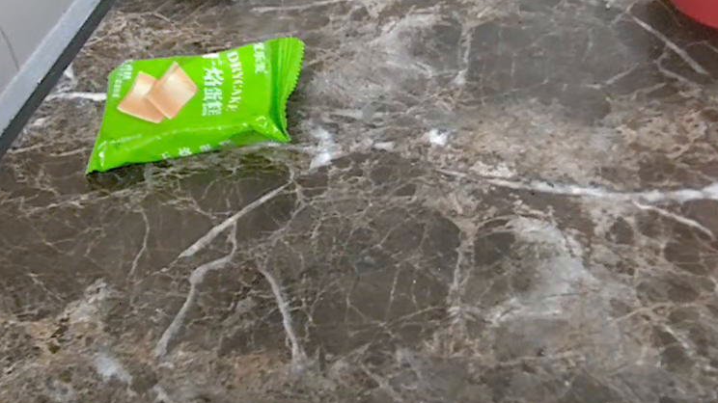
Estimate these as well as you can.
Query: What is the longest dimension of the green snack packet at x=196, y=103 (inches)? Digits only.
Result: 3.0
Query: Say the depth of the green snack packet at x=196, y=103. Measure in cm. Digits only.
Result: 24.5
